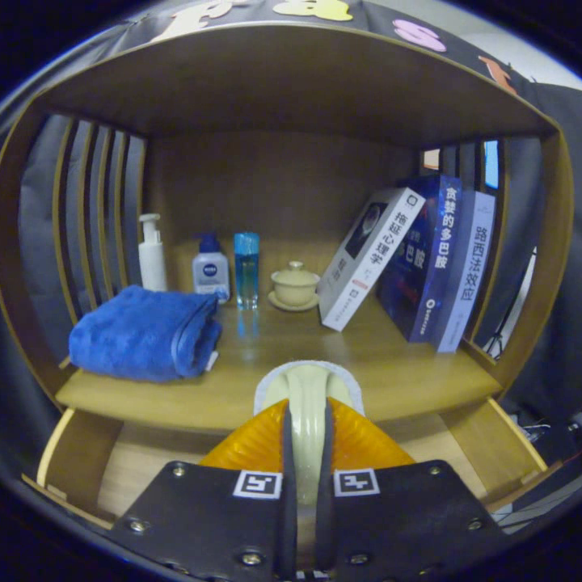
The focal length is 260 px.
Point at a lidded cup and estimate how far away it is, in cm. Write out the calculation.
Position in the image: (295, 287)
Endpoints: (272, 283), (316, 289)
Span in the image = √((316 - 272)² + (289 - 283)²) = 44 px
True span ≈ 7.0 cm
Depth = focal length × true span / span in the image = 260 × 7.0 / 44 = 41.4 cm
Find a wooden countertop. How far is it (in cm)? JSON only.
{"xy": [410, 376], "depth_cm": 28.7}
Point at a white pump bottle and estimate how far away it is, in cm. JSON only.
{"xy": [152, 255], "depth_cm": 36.8}
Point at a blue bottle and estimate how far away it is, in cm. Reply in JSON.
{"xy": [246, 269], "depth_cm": 41.1}
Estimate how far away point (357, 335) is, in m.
0.38
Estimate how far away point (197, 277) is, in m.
0.41
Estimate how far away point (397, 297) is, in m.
0.41
